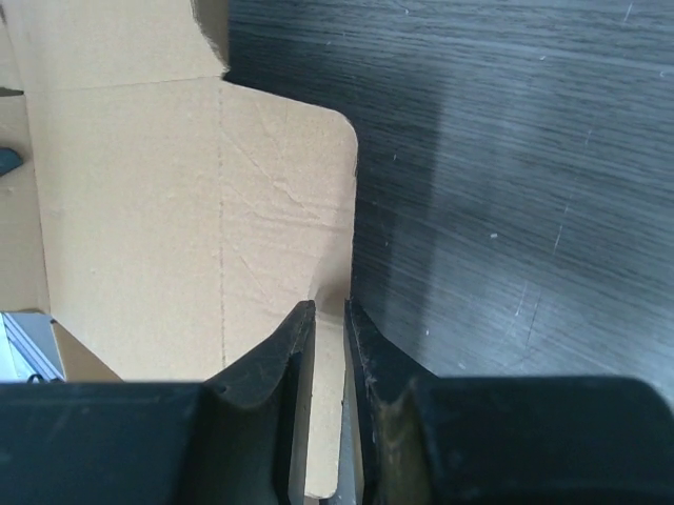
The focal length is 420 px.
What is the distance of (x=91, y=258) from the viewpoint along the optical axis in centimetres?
30.5

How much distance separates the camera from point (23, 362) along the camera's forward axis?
0.73m

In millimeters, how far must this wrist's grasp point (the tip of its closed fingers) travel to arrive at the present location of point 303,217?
51

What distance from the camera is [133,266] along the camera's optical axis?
0.28 meters

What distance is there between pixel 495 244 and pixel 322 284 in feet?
0.24

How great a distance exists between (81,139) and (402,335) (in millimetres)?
251

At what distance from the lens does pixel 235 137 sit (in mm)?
201

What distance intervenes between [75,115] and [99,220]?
0.237ft

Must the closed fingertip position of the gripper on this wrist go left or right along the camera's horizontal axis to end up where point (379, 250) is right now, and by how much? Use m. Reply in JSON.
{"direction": "right", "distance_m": 0.025}

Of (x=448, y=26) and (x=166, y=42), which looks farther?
(x=166, y=42)

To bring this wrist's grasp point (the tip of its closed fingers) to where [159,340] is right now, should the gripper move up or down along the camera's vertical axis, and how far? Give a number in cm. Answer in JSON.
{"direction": "down", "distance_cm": 3.7}

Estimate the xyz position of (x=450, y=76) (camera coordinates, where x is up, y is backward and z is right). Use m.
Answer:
(0.068, -0.155, 0.045)

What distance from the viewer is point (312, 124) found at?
175 mm

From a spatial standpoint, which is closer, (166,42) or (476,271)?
(476,271)

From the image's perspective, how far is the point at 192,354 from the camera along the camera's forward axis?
0.833 feet

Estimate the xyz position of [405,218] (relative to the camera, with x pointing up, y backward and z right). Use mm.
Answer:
(17, -184, 33)

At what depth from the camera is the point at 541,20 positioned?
0.13 metres

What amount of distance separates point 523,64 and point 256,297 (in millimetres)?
154

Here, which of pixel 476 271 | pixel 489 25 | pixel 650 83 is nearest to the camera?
pixel 650 83

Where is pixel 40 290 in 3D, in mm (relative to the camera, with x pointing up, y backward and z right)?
(-29, -355, -252)

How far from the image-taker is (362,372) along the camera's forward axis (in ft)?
0.28

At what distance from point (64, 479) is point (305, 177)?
15.9 centimetres

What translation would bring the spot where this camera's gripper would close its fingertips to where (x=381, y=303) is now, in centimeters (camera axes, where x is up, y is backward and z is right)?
(-0.5, -5.6, 2.7)

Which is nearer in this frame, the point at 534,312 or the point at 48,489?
the point at 48,489

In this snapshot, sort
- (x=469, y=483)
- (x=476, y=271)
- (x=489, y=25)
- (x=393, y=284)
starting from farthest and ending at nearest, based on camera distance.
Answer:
(x=393, y=284)
(x=476, y=271)
(x=489, y=25)
(x=469, y=483)

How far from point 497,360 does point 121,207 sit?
242mm

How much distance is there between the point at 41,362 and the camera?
2.161ft
